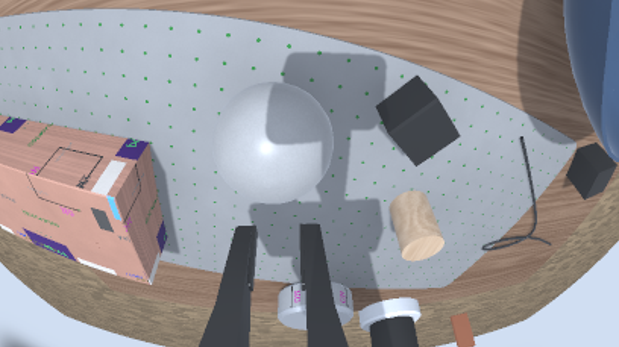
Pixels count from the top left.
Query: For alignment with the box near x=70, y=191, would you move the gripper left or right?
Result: Left
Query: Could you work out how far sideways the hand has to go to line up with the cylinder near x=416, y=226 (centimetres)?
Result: Right 8.5 centimetres
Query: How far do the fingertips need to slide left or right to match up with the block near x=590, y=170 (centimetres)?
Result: Right 26.8 centimetres
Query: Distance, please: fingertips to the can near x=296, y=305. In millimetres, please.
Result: 193 millimetres
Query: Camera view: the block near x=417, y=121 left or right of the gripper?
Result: Right
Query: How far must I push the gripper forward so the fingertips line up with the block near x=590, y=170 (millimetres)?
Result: 42 millimetres
